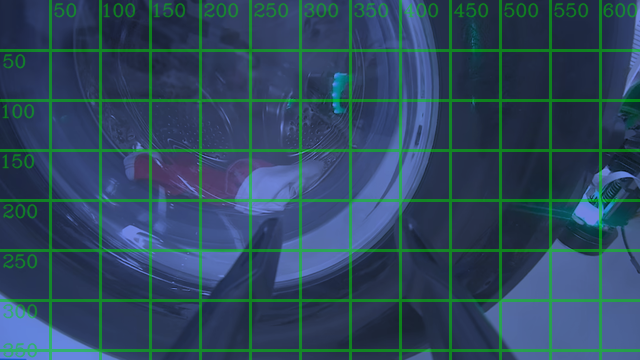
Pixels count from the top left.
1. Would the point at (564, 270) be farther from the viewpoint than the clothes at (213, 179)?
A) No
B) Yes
B)
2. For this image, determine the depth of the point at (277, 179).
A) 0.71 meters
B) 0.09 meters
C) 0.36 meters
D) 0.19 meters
C)
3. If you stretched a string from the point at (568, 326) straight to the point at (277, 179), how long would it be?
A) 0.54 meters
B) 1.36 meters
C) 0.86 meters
C)
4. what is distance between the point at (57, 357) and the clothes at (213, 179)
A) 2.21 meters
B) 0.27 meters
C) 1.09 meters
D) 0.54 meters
B)
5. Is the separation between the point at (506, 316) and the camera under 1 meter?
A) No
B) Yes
B)
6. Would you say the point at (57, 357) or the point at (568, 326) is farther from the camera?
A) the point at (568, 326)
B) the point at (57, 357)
A)
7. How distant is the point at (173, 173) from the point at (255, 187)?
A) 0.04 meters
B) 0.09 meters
B)
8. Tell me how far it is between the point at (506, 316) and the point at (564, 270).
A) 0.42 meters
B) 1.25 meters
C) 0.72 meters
A)
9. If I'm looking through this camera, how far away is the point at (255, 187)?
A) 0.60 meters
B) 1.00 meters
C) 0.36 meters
C)
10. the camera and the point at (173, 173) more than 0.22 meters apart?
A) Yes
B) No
A)
